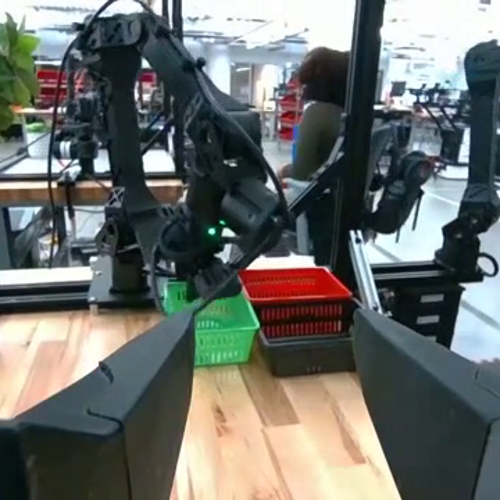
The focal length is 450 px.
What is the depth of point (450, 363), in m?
0.075
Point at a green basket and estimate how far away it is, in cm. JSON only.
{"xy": [229, 340], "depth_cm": 57.0}
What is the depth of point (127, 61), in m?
0.585
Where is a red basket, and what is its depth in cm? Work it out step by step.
Position in the image: (300, 299)
Edges: (252, 305), (354, 302)
Apparent size = √((354 − 252)² + (305 − 302)²) = 102 px
Actual size ≈ 14.7 cm
Depth = focal length × actual size / apparent size = 450 × 14.7 / 102 = 64.9 cm
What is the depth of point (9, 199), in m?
1.638
